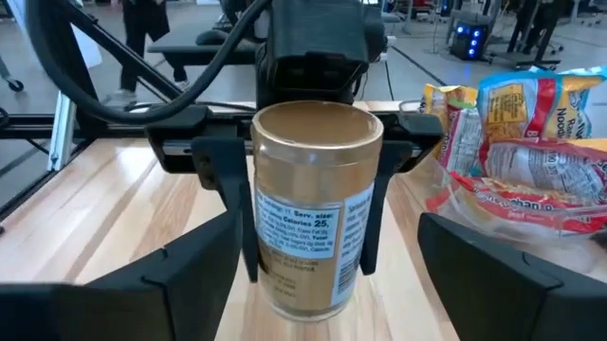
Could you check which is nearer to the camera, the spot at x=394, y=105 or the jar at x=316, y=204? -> jar at x=316, y=204
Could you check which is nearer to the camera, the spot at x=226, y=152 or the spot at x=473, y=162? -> spot at x=226, y=152
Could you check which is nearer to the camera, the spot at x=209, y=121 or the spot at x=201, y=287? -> spot at x=201, y=287
